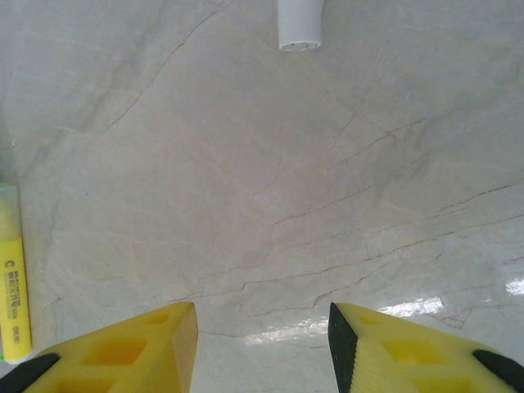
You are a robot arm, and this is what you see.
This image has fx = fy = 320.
how far to strafe and how far to raise or lower to aim at the white tube-shaped cap @ <299, 15> 1.3 cm to the right, 8.0 cm up
You're trying to reach the yellow highlighter. Move left or right? Left
how far do the fingers have to go forward to get to the yellow highlighter 9.3 cm
How far ahead along the tool axis is the white tube-shaped cap @ <299, 15> from the TCP? 6.4 cm
